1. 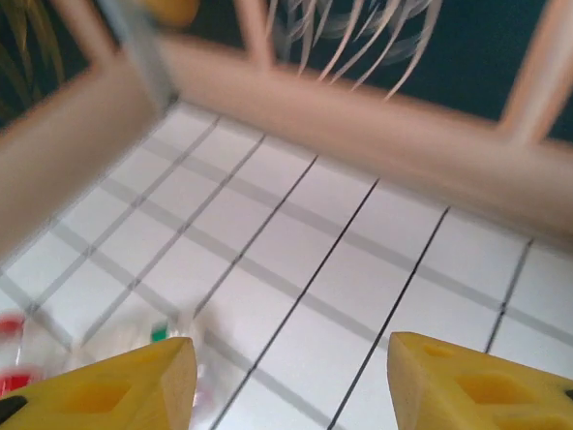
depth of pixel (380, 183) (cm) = 53.7
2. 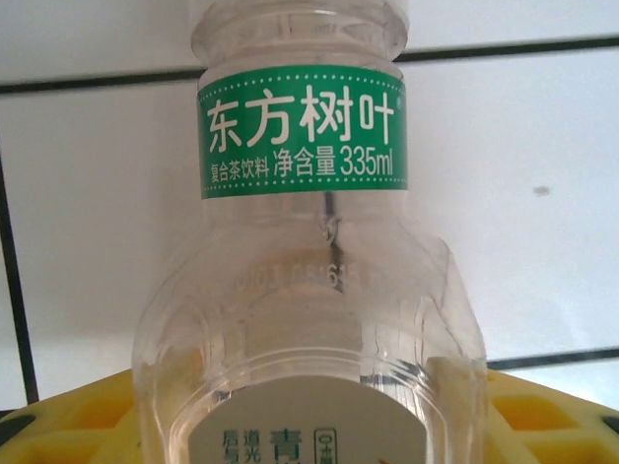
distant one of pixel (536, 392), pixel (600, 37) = pixel (600, 37)
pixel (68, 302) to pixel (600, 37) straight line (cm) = 18.5
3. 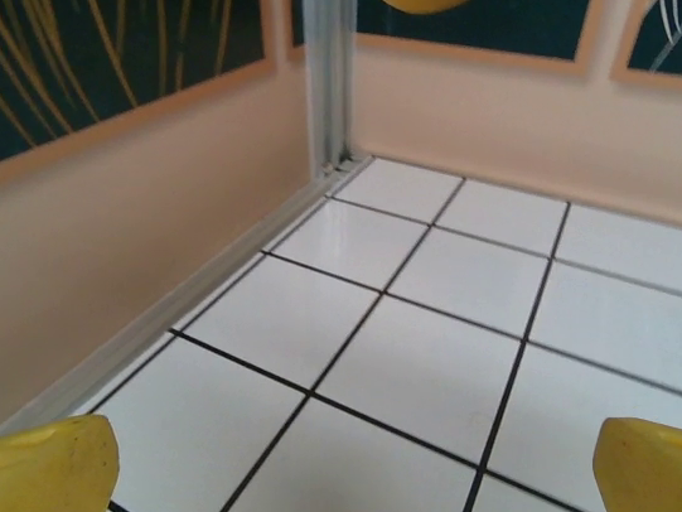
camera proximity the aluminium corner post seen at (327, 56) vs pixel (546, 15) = pixel (546, 15)
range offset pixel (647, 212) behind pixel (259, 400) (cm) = 17.6
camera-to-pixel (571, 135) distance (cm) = 46.3
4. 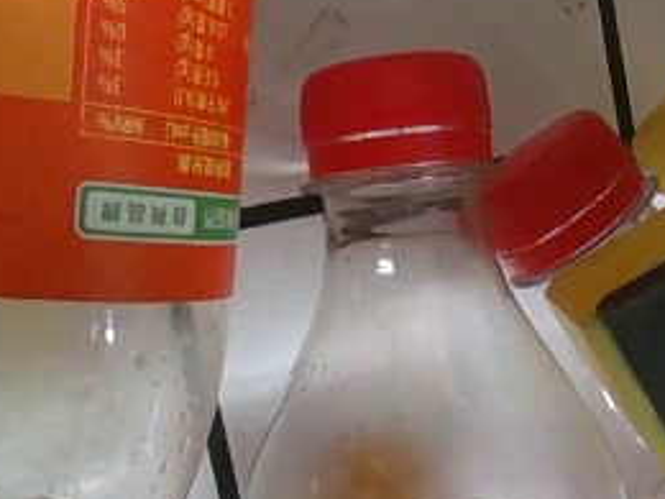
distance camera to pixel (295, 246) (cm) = 19.2
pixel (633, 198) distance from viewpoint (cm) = 17.9
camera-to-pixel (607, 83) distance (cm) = 21.5
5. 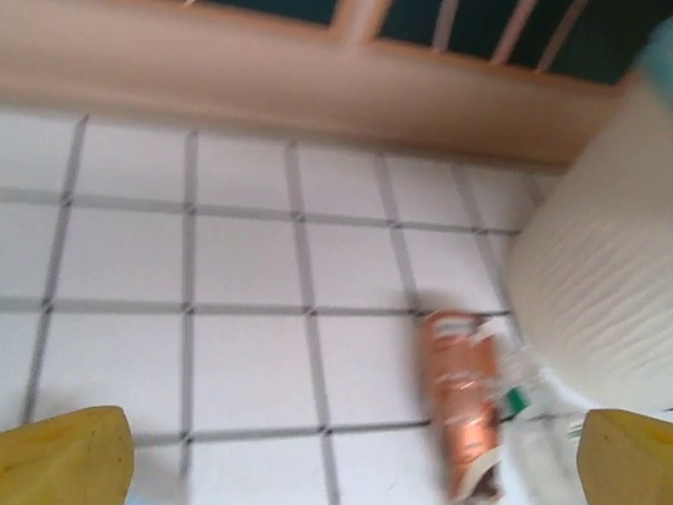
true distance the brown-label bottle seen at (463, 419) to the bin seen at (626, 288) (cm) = 16.7
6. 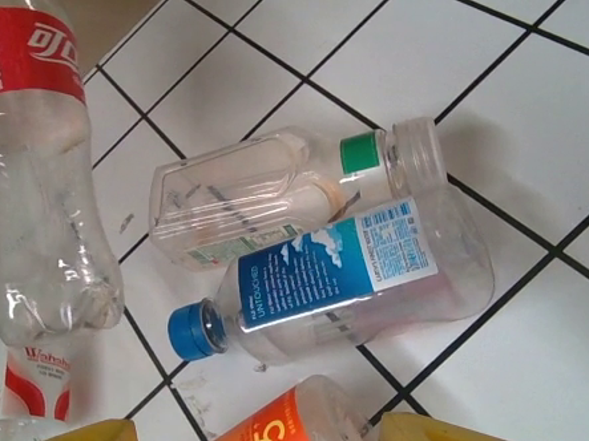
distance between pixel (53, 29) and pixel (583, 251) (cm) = 28.3
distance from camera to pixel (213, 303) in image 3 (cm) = 34.7
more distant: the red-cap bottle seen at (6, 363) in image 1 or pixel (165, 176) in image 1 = pixel (165, 176) in image 1
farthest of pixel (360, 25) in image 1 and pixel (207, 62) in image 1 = pixel (207, 62) in image 1
